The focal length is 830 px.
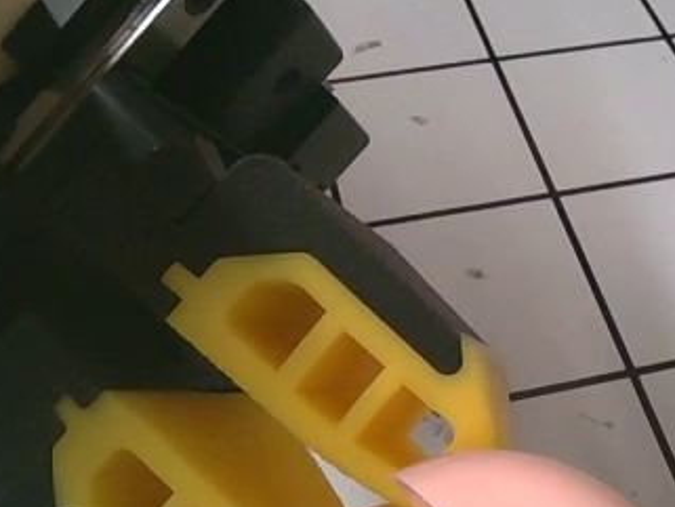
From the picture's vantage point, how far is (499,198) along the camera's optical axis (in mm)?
388

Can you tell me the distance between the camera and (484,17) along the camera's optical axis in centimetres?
47.4

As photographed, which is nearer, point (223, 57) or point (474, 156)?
point (223, 57)

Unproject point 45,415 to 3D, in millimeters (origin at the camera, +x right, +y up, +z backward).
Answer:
(-38, -22, -112)

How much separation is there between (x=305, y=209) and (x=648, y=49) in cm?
40.0

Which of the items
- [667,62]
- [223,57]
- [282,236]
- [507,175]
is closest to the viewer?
[282,236]

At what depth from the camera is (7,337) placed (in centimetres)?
11.4

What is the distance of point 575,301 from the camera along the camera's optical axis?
349mm

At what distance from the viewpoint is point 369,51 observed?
0.459 metres

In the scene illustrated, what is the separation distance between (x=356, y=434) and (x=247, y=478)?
0.072ft

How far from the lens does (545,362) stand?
1.085 feet

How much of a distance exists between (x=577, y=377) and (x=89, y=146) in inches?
10.18

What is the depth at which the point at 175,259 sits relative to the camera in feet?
0.358

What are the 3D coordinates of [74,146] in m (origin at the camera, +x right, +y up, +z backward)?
(-0.033, 0.013, -0.110)

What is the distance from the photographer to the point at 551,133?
414 mm

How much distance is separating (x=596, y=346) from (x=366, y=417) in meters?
0.247

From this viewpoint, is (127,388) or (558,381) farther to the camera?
(558,381)

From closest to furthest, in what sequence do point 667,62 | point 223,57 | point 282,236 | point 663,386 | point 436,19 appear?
point 282,236
point 223,57
point 663,386
point 667,62
point 436,19

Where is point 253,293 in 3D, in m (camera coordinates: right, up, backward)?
(-0.011, -0.005, -0.110)

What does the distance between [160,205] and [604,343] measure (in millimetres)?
266

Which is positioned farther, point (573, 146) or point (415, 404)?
point (573, 146)

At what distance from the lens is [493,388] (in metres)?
0.111

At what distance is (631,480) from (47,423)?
24.4 cm
